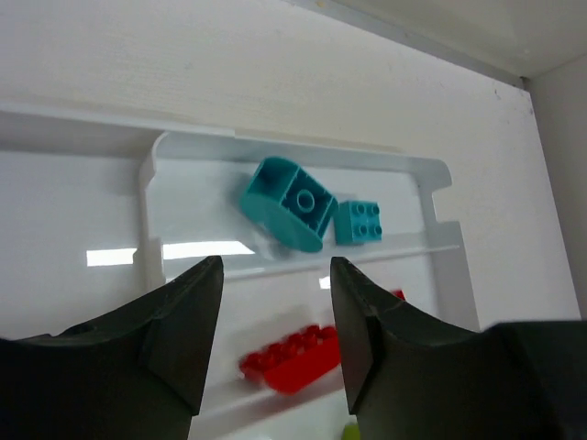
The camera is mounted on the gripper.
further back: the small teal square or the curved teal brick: small teal square
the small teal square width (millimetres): 37
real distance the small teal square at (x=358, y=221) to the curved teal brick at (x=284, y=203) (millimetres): 75
